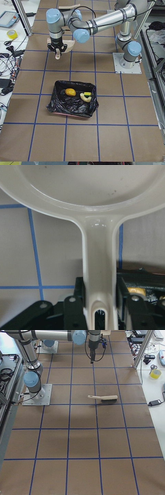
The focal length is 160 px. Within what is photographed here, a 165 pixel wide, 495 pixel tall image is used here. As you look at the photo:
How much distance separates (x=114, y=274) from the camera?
14.1 centimetres

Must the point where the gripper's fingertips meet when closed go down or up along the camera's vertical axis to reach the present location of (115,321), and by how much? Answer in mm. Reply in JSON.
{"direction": "down", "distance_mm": 27}

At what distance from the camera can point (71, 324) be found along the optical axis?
0.08 m

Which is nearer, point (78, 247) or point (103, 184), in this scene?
point (103, 184)

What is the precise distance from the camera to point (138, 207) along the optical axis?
0.17m

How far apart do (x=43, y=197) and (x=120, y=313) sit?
0.496ft

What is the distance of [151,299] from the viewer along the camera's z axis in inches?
15.13

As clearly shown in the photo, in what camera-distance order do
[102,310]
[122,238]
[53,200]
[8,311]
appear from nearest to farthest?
1. [102,310]
2. [53,200]
3. [122,238]
4. [8,311]

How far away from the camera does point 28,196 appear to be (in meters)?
0.17

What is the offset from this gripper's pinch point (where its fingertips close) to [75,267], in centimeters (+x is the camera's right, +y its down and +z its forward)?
(-3.7, 2.1, 30.5)

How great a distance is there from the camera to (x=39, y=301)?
0.11 m

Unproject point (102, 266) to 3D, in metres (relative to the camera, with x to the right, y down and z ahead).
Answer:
(0.018, 0.017, 0.147)

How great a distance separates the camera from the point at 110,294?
142 millimetres

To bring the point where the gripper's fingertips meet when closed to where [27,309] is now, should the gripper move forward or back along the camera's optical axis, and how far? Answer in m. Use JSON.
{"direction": "back", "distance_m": 0.056}

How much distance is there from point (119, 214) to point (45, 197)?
0.10 m

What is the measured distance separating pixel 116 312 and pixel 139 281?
0.856 feet

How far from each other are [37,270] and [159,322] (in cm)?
42.0

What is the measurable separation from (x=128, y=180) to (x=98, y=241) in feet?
0.33

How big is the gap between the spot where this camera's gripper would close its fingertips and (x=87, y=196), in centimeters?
11.0

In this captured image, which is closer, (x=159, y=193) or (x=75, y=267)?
(x=159, y=193)

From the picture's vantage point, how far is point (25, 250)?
0.46 meters

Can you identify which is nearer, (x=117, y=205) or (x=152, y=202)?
(x=152, y=202)

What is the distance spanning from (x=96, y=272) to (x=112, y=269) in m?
0.01

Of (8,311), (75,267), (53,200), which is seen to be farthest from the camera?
(8,311)

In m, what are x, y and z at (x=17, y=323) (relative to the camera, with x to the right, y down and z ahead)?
(-0.036, 0.042, 0.089)

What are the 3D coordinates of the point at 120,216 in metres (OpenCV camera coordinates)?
(0.035, -0.028, 0.147)

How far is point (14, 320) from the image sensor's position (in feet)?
0.30
